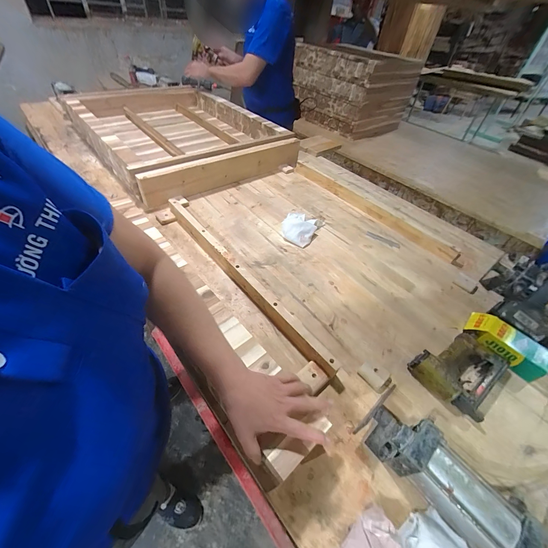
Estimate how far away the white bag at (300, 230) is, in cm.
84.5
